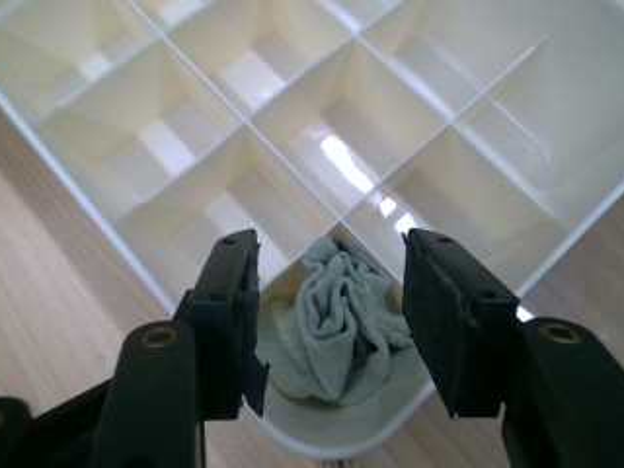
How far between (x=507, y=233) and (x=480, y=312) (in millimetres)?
146

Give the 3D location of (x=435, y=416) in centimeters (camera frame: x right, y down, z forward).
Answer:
(5.6, 8.3, 19.4)

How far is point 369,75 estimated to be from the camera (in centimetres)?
19.9

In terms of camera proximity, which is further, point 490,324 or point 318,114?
point 318,114

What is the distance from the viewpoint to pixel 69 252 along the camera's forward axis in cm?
20.8

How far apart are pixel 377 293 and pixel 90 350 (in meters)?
0.139

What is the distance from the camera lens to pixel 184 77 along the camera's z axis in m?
0.204

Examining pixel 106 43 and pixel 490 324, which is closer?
pixel 490 324

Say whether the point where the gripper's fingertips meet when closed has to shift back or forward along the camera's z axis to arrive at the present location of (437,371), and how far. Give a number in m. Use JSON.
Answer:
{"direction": "back", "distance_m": 0.032}

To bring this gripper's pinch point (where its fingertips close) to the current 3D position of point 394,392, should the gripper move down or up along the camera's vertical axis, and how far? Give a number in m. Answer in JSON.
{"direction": "down", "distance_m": 0.045}

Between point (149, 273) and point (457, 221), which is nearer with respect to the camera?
point (149, 273)

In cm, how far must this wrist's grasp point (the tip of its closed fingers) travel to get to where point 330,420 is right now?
6.1

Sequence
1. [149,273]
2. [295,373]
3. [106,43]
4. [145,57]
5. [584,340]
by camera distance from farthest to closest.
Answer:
[106,43], [145,57], [295,373], [149,273], [584,340]

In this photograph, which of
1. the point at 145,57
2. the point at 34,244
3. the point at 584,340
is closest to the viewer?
the point at 584,340

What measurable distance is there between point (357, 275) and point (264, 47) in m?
0.149

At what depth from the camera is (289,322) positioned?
0.155 meters

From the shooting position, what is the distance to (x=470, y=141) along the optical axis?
177 millimetres

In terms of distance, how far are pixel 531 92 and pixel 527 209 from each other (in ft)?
0.240

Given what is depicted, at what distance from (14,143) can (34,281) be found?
0.257 feet

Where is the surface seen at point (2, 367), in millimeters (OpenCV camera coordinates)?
(-146, 63, 194)

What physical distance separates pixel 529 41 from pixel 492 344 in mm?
182

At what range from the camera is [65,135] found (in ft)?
0.609

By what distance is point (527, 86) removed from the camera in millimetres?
213

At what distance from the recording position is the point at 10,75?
7.96 inches

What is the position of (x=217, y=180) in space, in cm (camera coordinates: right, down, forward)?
(-4.4, -2.5, 19.7)

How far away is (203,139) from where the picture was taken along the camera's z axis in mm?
222

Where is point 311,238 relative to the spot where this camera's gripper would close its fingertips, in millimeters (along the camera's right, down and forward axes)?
(-5, -4, 98)
